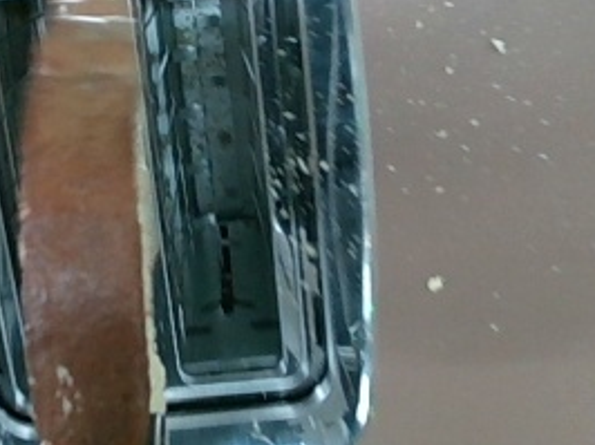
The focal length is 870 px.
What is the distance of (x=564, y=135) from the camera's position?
1.576ft

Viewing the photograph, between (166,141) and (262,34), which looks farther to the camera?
(166,141)

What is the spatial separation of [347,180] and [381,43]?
0.19 metres

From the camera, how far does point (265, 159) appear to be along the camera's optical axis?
0.28m

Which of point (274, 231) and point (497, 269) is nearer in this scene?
point (274, 231)

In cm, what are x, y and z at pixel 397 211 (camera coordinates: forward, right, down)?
(48.5, 5.2, -0.7)

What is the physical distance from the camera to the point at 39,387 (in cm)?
13.2

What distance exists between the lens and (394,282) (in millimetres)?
501

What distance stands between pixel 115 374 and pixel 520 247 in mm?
397

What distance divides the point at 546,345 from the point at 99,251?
0.44m

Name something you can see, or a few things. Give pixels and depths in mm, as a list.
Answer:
- toaster (213, 171): 302 mm
- toast slice (88, 262): 127 mm

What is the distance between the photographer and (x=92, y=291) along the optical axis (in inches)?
5.01

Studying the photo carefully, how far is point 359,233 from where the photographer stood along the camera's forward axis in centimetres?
29.3

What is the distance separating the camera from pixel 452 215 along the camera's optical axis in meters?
0.49

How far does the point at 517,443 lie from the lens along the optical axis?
54.6 cm

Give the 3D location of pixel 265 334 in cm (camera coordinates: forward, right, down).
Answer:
(30.7, -1.2, 3.8)

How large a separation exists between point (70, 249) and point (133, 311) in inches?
0.53

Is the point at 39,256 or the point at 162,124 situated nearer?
the point at 39,256
